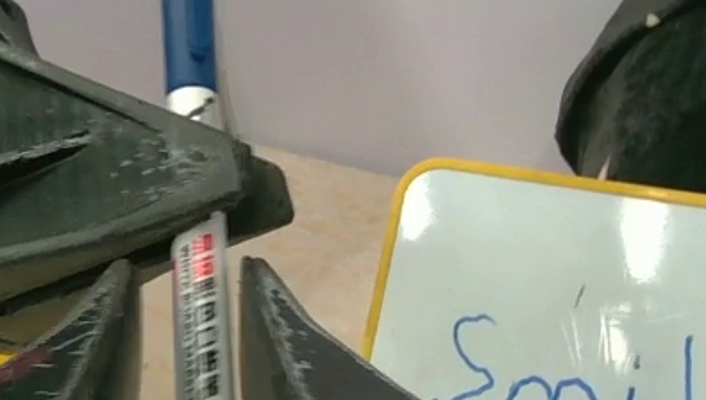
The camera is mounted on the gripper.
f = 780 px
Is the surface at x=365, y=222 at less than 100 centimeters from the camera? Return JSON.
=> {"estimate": true}
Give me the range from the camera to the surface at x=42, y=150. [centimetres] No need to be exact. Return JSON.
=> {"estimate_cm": 15}
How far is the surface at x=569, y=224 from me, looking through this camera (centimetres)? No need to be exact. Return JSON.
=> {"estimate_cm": 40}
